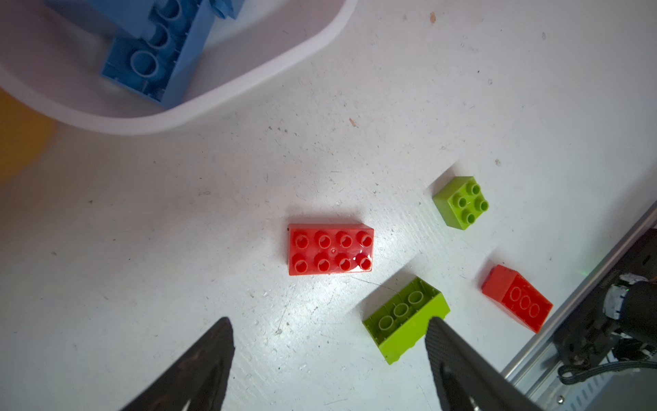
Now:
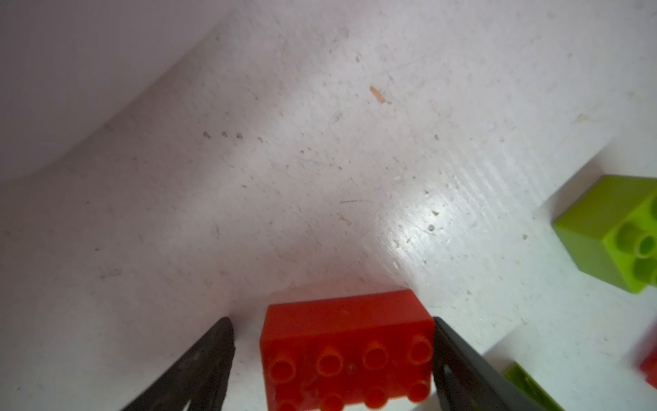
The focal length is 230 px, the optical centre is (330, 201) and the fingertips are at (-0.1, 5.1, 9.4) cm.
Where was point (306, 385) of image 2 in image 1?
[312, 253]
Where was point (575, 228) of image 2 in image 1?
[440, 198]
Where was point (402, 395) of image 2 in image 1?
[357, 266]
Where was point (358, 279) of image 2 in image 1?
[336, 215]
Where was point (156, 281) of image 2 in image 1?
[229, 201]
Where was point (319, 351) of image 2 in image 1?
[320, 234]
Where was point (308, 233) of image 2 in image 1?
[313, 185]
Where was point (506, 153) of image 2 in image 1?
[410, 159]
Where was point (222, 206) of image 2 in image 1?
[271, 164]
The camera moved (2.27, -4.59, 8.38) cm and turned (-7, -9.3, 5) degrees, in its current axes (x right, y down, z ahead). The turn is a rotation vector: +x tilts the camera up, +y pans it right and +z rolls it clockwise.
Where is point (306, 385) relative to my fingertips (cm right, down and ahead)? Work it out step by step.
Match in image 1: (312, 253)
Lens distortion: small
Corrected for the turn = (312, 253) rotated by (7, 9.3, -5) degrees = (353, 224)
Disparity in y = 224 - 385 = -161 px
Pixels from centre = 224 - 201 = 23 px
Depth = (focal length * move down - pixels from centre * move ahead) / disparity = (230 * (-4.59) - 23 * 8.38) / (-161) = (-1055.7 - 192.74) / (-161) = -1248.44 / (-161) = 7.8 cm
Right of the camera ≈ -0.8 cm
Down from the camera ≈ 5.8 cm
From the fingertips = (right, down, depth) - fingertips = (-0.8, 5.8, 7.8) - (-0.1, 5.1, 9.4) = (-0.7, 0.7, -1.6) cm
If I closed now, would that point be between the fingertips? yes
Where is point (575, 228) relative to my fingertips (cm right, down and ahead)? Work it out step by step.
Match in image 1: (440, 198)
Lens distortion: small
Corrected for the turn = (440, 198) rotated by (7, 9.3, -5) degrees = (490, 155)
Disparity in x = 490 - 575 = -85 px
Pixels from centre = 490 - 330 = 160 px
Depth = (focal length * move right - pixels from centre * move ahead) / disparity = (230 * 2.27 - 160 * 8.38) / (-85) = (522.1 - 1340.8) / (-85) = -818.7 / (-85) = 9.6 cm
Right of the camera = (x - centre x) * depth / focal length = (575 - 330) * 9.6 / 230 = 10.2 cm
Down from the camera = (y - centre y) * depth / focal length = (228 - 201) * 9.6 / 230 = 1.1 cm
From the fingertips = (right, down, depth) - fingertips = (10.2, 1.1, 9.6) - (-0.1, 5.1, 9.4) = (10.3, -4.0, 0.2) cm
If I closed now, would that point be between the fingertips? no
